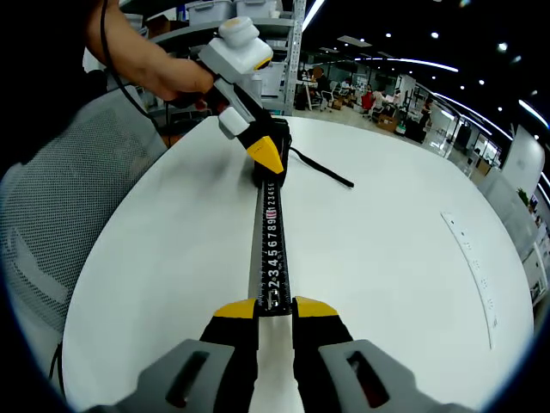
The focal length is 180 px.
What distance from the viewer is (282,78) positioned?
0.96m

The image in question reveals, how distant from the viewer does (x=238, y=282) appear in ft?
0.51

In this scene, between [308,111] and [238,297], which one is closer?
[238,297]

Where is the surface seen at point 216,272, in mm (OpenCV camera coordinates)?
(-64, 57, 160)

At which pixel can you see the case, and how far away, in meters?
(282, 136), 0.227 meters

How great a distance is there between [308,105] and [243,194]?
4.25m

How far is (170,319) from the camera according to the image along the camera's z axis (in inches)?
4.60

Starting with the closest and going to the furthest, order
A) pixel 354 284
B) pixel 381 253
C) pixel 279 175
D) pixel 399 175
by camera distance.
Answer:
pixel 354 284 < pixel 381 253 < pixel 279 175 < pixel 399 175

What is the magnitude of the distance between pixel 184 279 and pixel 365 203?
0.857 ft

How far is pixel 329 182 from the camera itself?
28.8 centimetres

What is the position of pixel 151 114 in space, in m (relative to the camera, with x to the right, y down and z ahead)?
(-0.862, -0.650, 0.833)

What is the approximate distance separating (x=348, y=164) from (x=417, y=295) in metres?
0.28

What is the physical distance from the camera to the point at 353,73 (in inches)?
157.37

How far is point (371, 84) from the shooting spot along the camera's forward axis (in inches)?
161.43

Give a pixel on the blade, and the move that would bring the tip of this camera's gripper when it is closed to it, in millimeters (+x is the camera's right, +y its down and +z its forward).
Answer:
[271,233], offset (-14, -43, 38)

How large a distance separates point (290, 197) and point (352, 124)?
3867mm

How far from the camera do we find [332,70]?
4.04 metres

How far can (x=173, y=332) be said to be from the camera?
0.11 meters

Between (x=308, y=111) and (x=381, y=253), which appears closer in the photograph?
(x=381, y=253)
